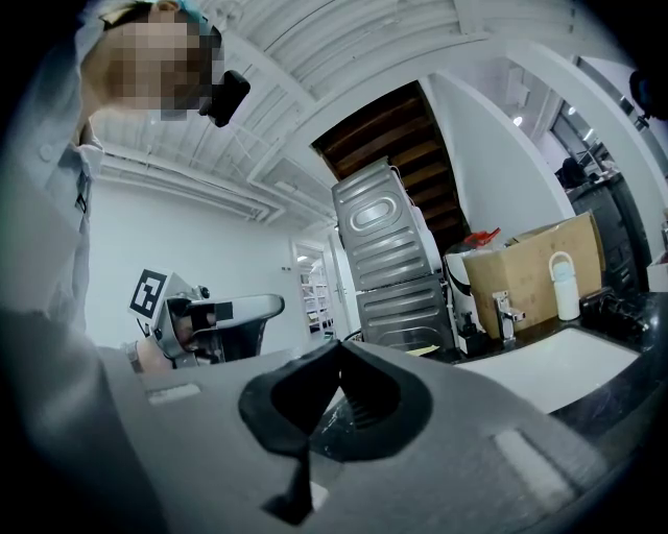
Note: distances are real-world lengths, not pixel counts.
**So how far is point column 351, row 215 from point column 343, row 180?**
about 30.8 cm

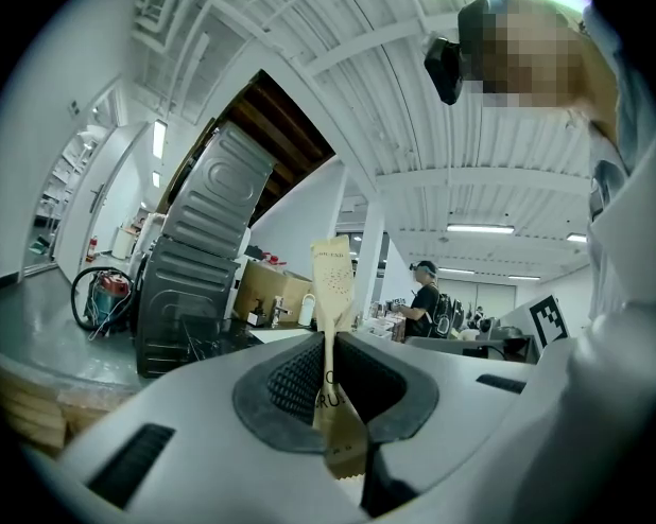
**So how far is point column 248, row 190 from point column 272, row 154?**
about 119.0 cm

